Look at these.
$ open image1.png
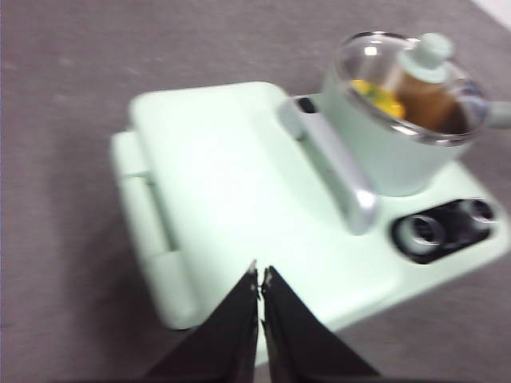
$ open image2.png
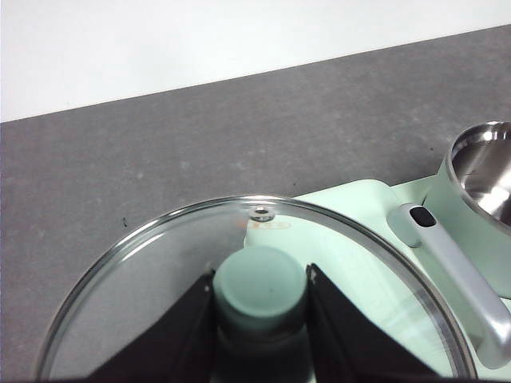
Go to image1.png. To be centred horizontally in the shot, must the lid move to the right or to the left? left
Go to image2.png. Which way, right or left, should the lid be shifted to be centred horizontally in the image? right
